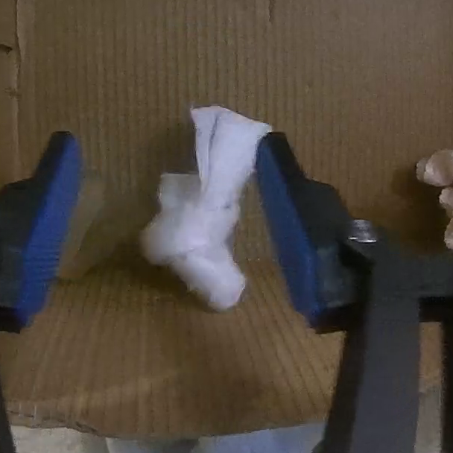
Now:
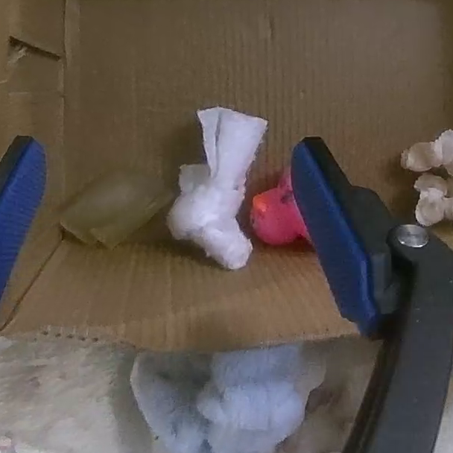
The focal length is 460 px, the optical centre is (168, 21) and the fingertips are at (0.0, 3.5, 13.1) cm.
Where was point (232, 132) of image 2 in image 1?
[229, 138]
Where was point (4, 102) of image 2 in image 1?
out of view
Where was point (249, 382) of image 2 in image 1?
out of view
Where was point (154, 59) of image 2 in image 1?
[128, 46]
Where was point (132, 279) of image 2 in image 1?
[100, 323]
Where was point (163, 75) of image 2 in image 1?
[140, 67]
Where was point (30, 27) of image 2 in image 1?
out of view
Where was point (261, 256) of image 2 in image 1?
[258, 294]
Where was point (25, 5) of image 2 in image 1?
out of view
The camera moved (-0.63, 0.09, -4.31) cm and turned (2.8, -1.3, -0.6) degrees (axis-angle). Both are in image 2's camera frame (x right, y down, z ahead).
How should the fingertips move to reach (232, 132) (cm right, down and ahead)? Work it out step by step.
In image 1: (229, 138)
Lens distortion: small
With the camera's turn undone = (229, 138) rotated by (-2.8, 1.3, 0.6) degrees = (239, 163)
Parallax in y = 163 − 132 = 31 px
Pixels from centre = 163 − 21 = 142 px
Depth = (focal length × move down − pixels from centre × move ahead) / parallax = (460 × 0.09 − 142 × (-4.31)) / 31 = (41.4 − (-612.02)) / 31 = 653.42 / 31 = 21.1 cm
Right of the camera = (x − centre x) × depth / focal length = (232 − 168) × 21.1 / 460 = 2.9 cm
Down from the camera = (y − centre y) × depth / focal length = (132 − 21) × 21.1 / 460 = 5.1 cm
From the fingertips = (right, down, depth) − fingertips = (2.9, 5.1, 21.1) − (0.0, 3.5, 13.1) = (2.9, 1.6, 8.0) cm
Would closing now pinch that exact spot? no
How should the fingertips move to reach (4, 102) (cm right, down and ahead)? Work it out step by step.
In image 1: out of view, so can't triangulate
Depth ≈ 14.3 cm
Right of the camera ≈ -5.4 cm
Down from the camera ≈ 2.6 cm
From the fingertips = (right, down, depth) − fingertips = (-5.4, 2.6, 14.3) − (0.0, 3.5, 13.1) = (-5.4, -0.9, 1.2) cm
Would closing now pinch that exact spot? no
